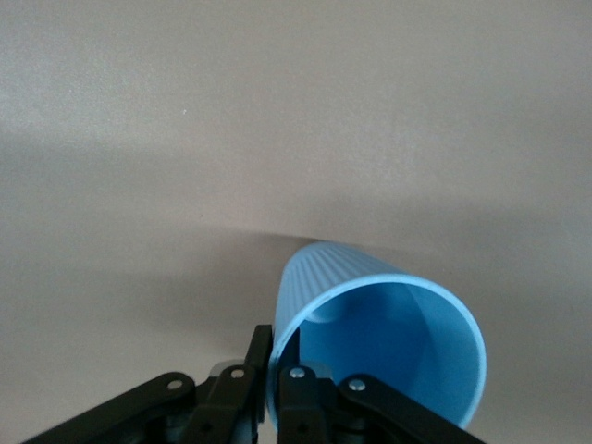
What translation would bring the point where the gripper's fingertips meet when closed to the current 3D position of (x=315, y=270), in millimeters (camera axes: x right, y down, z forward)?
(18, -42, 3)

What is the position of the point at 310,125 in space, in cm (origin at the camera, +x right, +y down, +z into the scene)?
(0.7, -5.9, 21.1)

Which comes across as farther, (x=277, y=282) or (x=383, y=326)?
(x=277, y=282)

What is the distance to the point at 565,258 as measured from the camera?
24.3cm

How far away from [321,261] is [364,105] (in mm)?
99

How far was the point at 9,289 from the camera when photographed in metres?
0.209

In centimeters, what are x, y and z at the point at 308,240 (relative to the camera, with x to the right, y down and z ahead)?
(0.6, 0.9, 22.3)

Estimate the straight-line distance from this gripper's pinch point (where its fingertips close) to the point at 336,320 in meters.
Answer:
0.070

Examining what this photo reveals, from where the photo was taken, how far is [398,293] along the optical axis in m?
0.203

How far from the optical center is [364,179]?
0.220 metres

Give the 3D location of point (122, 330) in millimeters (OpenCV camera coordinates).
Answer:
(-109, 65, 220)

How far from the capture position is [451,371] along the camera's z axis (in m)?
0.154

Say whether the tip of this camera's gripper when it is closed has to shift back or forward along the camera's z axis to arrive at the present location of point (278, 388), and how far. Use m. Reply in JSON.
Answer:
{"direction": "back", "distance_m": 0.048}

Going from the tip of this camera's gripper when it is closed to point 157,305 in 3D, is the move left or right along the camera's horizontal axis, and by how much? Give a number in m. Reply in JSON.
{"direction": "left", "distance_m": 0.077}

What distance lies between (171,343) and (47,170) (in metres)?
0.124

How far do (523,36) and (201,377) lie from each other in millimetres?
291

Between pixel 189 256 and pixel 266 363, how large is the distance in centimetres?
10.3

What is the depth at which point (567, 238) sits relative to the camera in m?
0.240

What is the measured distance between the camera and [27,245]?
0.205 meters

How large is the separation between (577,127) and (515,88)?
1.98 inches

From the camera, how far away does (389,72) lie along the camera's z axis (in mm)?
211

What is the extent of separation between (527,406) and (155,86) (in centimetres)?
32.9

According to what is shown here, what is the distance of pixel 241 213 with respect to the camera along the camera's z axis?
0.708 feet

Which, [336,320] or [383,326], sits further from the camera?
[336,320]
